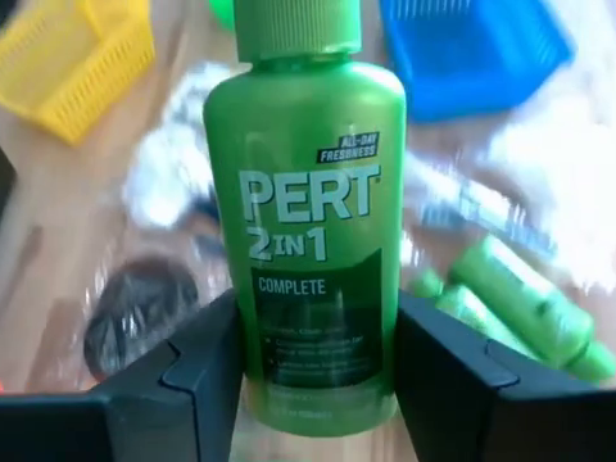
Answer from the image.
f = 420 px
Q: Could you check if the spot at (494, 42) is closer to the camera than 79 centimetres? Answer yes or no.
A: yes
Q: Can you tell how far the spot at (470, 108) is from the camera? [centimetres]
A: 32.8 centimetres
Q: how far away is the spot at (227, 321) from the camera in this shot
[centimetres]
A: 8.2 centimetres
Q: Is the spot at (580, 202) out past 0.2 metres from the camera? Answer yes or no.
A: yes
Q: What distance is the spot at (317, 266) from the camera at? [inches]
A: 3.1 inches
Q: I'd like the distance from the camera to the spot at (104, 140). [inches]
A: 14.6 inches
